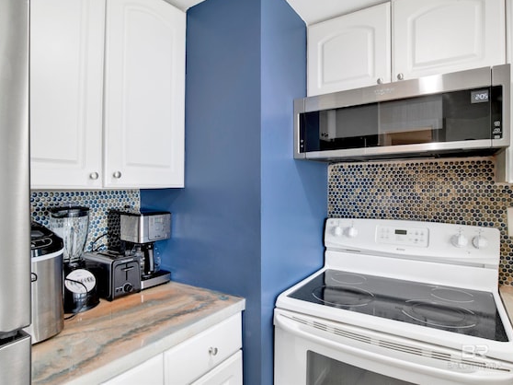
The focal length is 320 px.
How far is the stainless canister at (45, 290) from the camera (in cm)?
98.9
